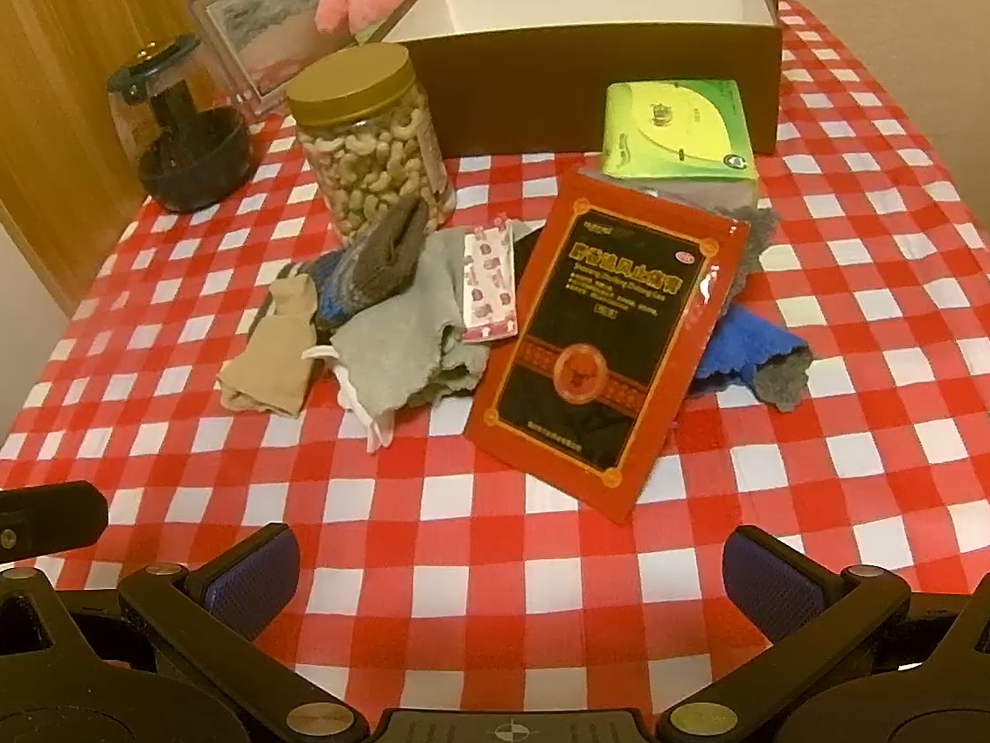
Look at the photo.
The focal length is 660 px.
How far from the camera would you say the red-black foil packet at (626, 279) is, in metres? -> 0.329
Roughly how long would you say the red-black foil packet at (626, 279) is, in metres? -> 0.159
